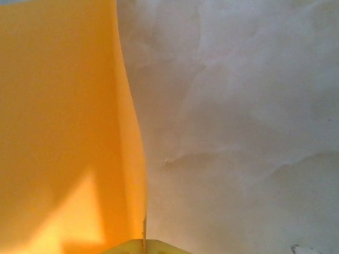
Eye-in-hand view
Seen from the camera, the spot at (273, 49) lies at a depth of 0.092 m.
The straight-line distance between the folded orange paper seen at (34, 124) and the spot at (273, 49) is 0.078 m.
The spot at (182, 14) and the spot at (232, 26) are 0.020 m apart.
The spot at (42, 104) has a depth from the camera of 0.098 m.
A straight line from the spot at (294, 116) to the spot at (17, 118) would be 0.084 m long.
